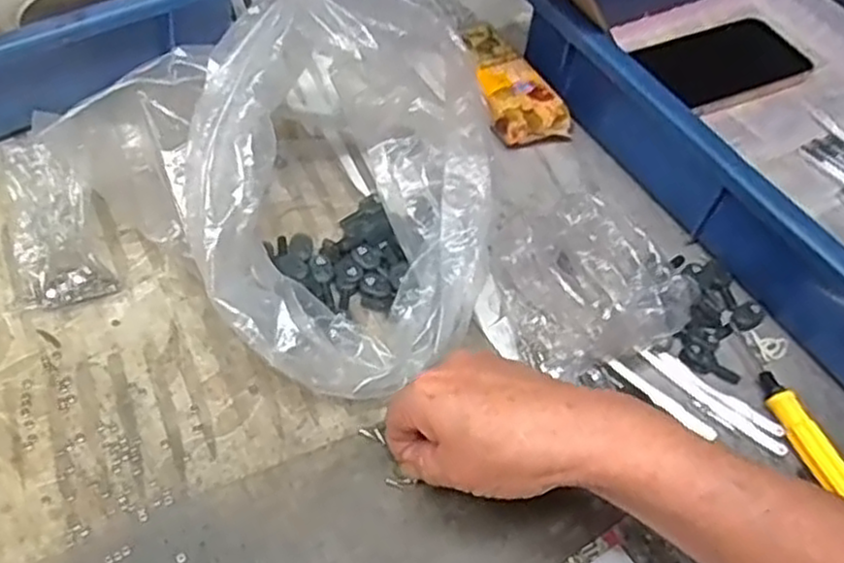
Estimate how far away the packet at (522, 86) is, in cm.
54.9
